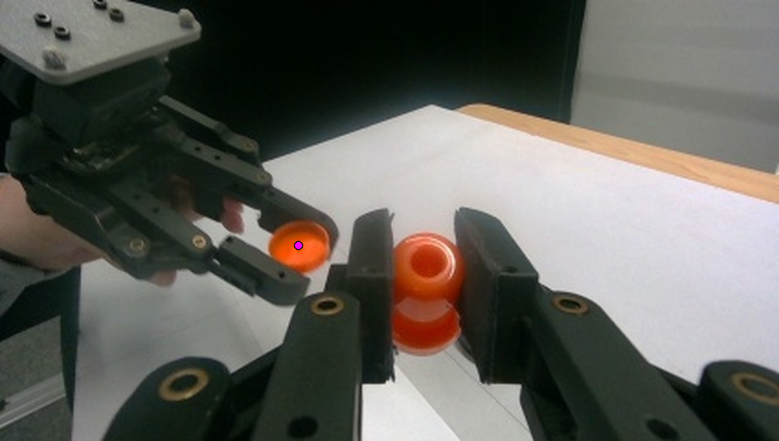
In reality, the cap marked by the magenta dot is three centimetres wide.
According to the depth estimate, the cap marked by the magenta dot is eighteen centimetres from the camera.
